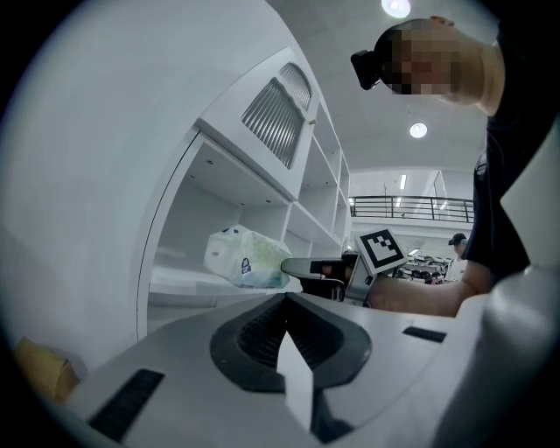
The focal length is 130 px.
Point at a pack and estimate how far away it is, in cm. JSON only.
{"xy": [241, 258], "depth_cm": 18.4}
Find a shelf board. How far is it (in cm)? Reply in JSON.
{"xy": [185, 281], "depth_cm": 18.7}
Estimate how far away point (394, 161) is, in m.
3.759
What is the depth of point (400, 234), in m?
3.197
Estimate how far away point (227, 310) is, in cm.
7.4
